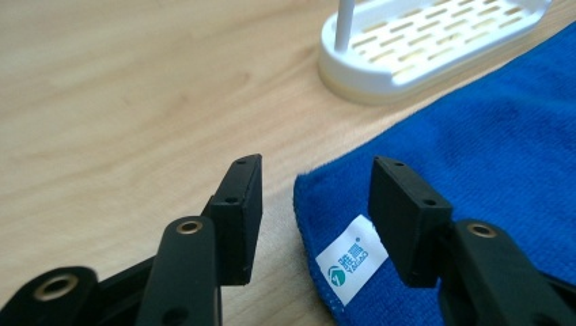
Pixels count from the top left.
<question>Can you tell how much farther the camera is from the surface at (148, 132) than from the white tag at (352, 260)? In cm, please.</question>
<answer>Approximately 4.7cm</answer>
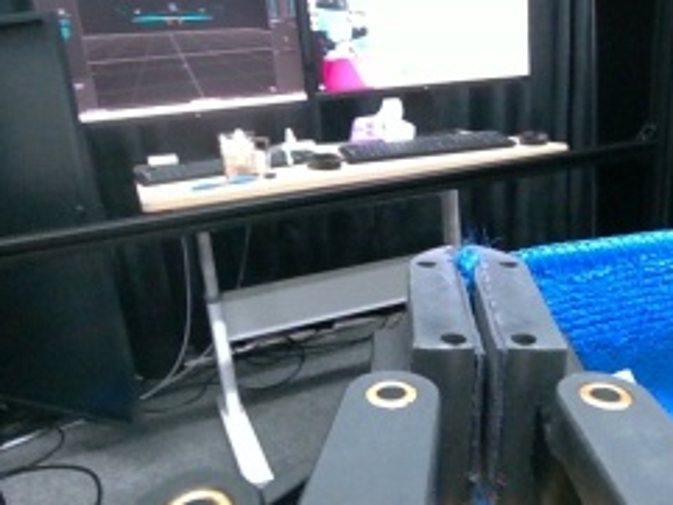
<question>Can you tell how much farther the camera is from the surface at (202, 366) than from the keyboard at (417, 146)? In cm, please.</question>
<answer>Approximately 57.7cm</answer>
